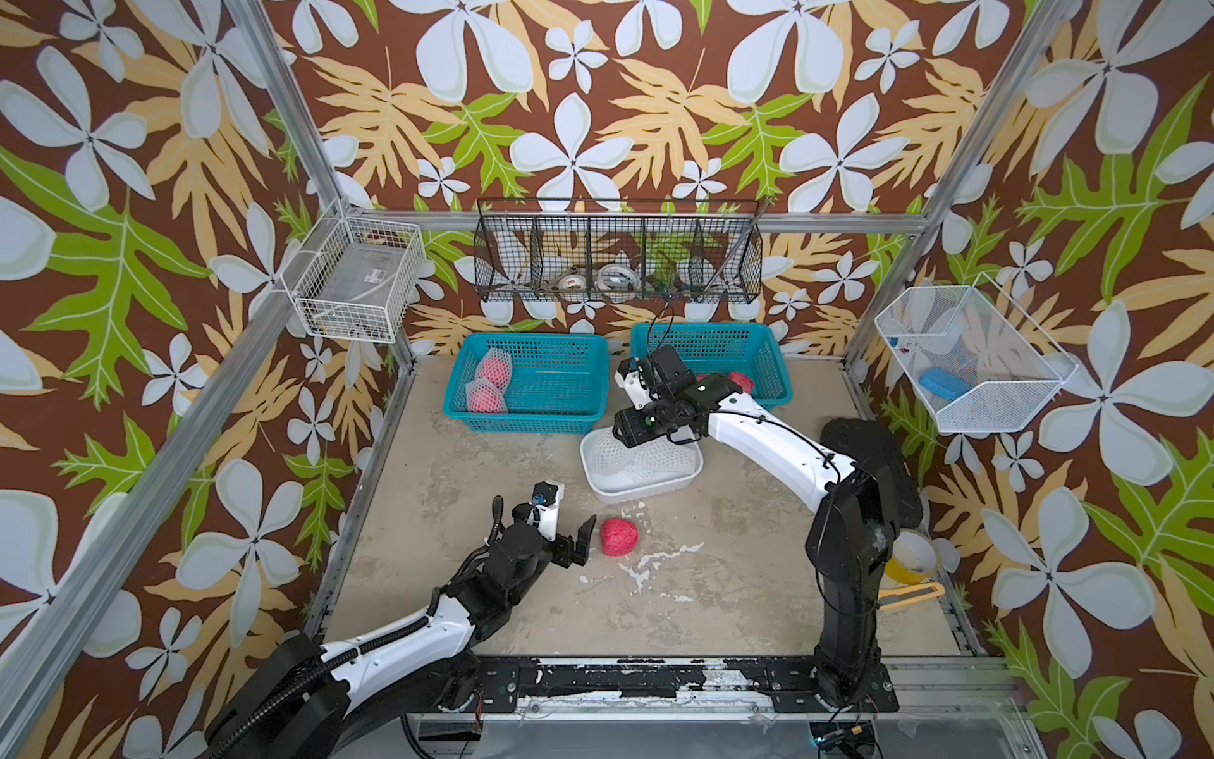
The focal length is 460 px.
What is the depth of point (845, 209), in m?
0.950
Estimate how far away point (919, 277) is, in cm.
101.3
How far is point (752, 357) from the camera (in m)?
1.198
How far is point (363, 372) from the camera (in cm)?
105.9
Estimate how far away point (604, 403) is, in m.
1.003
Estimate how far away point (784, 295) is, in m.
1.118
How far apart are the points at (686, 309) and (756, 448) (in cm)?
64.8
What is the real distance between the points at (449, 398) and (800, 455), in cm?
74.1
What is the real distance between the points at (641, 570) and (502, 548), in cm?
35.0
